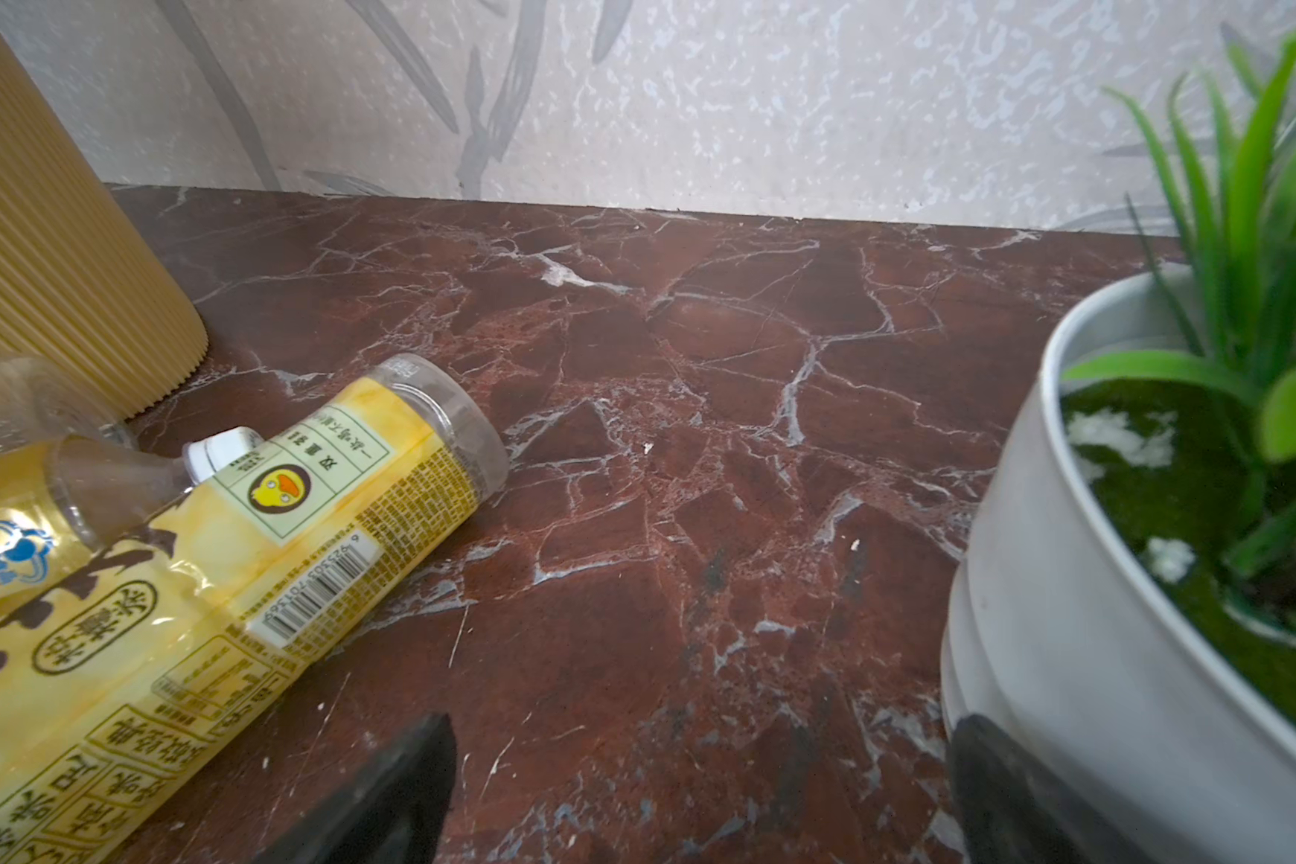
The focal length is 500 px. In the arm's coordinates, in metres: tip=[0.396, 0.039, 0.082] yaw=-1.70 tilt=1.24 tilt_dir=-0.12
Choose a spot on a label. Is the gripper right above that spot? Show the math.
Label: pixel (149, 656)
Where the gripper would land: (694, 822)
Offset right in the picture: about -0.144 m
Offset up in the picture: about 0.028 m
Picture right, in the arm's axes = (cos(yaw), sin(yaw)) = (cos(-1.70), sin(-1.70)) = (-0.129, -0.992)
Picture up, in the arm's axes = (-sin(yaw), cos(yaw)) = (0.992, -0.129)
Move = offset right * picture right + offset up * picture up = -0.144 * (-0.129, -0.992) + 0.028 * (0.992, -0.129) = (0.046, 0.139) m
New position = tip + move = (0.396, 0.039) + (0.046, 0.139) = (0.442, 0.178) m
Length of the move = sqrt(0.046^2 + 0.139^2) = 0.146 m
Lined up (within 0.02 m)? 0.146 >= 0.02, so no
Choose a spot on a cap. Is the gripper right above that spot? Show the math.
Cap: pixel (208, 454)
Where the gripper would land: (694, 822)
Offset right in the picture: about -0.183 m
Offset up in the picture: about 0.103 m
Picture right, in the arm's axes = (cos(yaw), sin(yaw)) = (cos(-1.70), sin(-1.70)) = (-0.129, -0.992)
Picture up, in the arm's axes = (-sin(yaw), cos(yaw)) = (0.992, -0.129)
Move = offset right * picture right + offset up * picture up = -0.183 * (-0.129, -0.992) + 0.103 * (0.992, -0.129) = (0.126, 0.168) m
New position = tip + move = (0.396, 0.039) + (0.126, 0.168) = (0.522, 0.207) m
Length of the move = sqrt(0.126^2 + 0.168^2) = 0.210 m
Lined up (within 0.02 m)? 0.210 >= 0.02, so no
